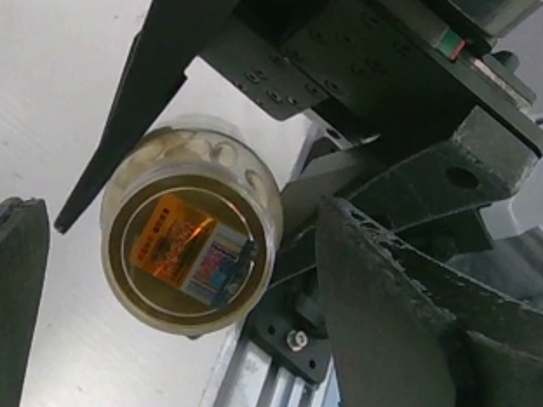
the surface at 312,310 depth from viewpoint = 19.3 in.
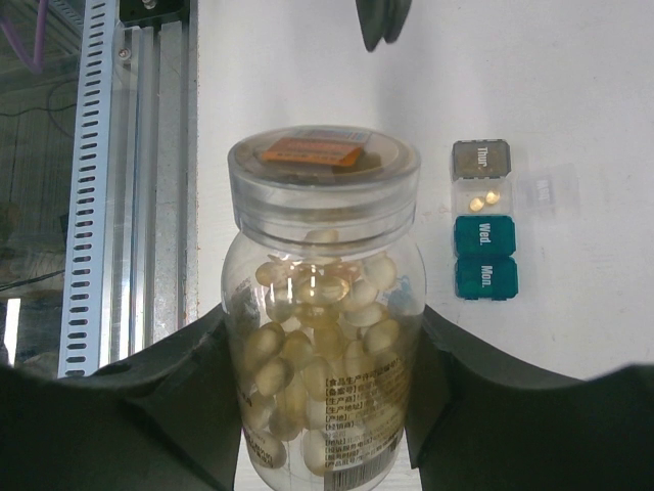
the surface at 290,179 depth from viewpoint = 2.7 in.
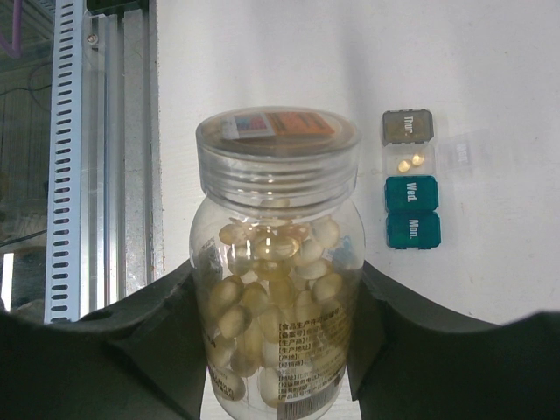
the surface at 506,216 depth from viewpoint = 10.9 in.
